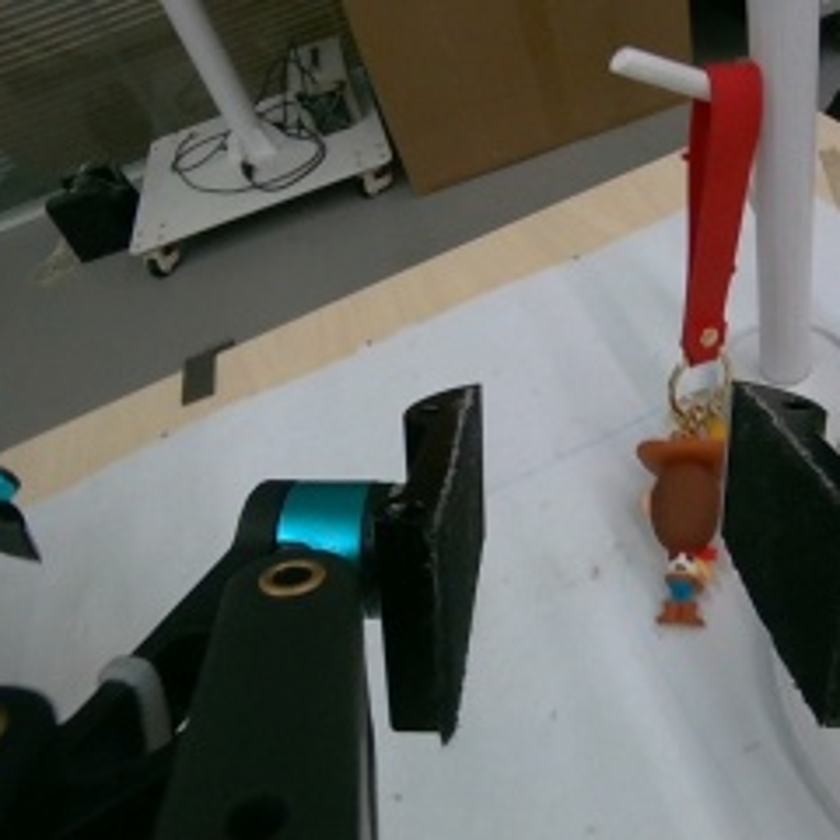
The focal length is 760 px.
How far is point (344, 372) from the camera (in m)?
0.418
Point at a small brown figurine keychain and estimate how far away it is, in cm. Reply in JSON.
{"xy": [680, 456], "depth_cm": 28.6}
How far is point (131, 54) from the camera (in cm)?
213.3
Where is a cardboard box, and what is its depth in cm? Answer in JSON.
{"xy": [495, 82], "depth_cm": 168.0}
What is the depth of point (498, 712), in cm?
26.7
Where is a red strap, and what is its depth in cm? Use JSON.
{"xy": [726, 117], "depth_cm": 23.5}
